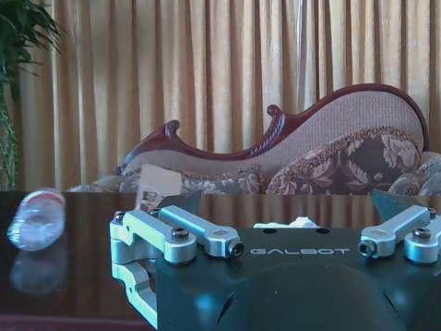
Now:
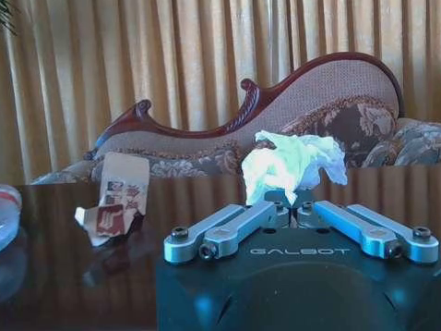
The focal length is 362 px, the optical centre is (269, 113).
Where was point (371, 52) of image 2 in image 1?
[397, 84]
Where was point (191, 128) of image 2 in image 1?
[216, 150]
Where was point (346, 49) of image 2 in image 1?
[372, 81]
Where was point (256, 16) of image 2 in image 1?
[285, 45]
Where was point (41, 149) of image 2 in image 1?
[73, 162]
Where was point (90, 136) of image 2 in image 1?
[120, 153]
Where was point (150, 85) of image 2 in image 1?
[180, 106]
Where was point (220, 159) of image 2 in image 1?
[243, 182]
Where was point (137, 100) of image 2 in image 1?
[166, 120]
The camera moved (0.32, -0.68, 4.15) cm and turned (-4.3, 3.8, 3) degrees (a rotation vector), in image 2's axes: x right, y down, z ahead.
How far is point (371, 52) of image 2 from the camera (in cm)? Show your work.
Same point in image 1: (397, 84)
Lens distortion: small
Corrected for the turn = (397, 84) rotated by (4.3, -3.8, -3) degrees = (369, 51)
Parallax in x = 369 - 371 = -2 px, too small to triangulate
Estimated depth ≈ 241.3 cm
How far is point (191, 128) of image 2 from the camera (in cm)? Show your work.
Same point in image 1: (216, 150)
Lens distortion: small
Corrected for the turn = (216, 150) rotated by (4.3, -3.8, -3) degrees = (193, 126)
Parallax in x = 193 - 191 = 2 px, too small to triangulate
Estimated depth ≈ 245.8 cm
